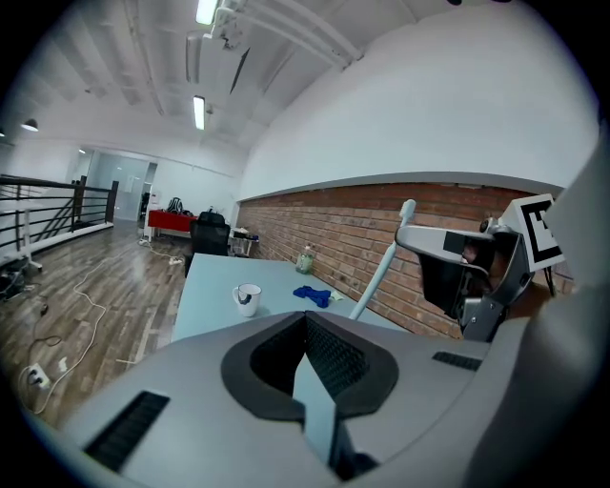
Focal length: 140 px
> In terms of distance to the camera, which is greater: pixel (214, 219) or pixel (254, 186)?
pixel (254, 186)
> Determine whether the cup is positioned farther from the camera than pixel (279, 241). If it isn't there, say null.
Nope.
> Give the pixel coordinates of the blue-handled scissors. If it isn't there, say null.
null
